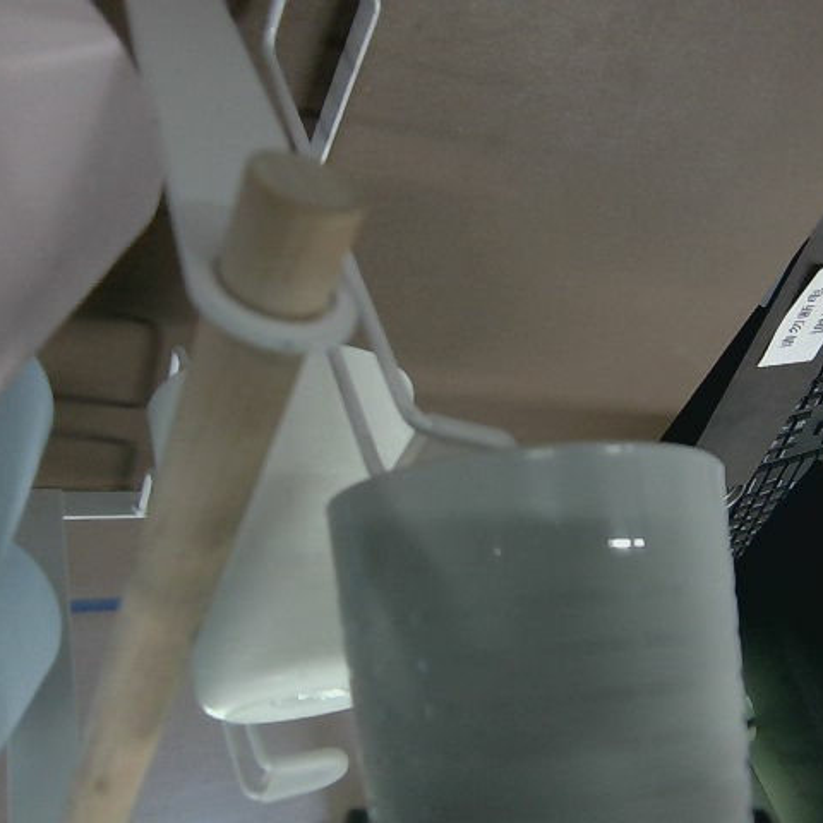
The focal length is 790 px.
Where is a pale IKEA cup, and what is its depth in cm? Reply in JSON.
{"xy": [539, 595], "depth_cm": 11.3}
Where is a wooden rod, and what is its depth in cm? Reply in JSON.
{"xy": [299, 218], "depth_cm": 8.3}
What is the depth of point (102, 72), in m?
0.126
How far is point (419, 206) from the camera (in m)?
0.296
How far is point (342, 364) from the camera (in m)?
0.170
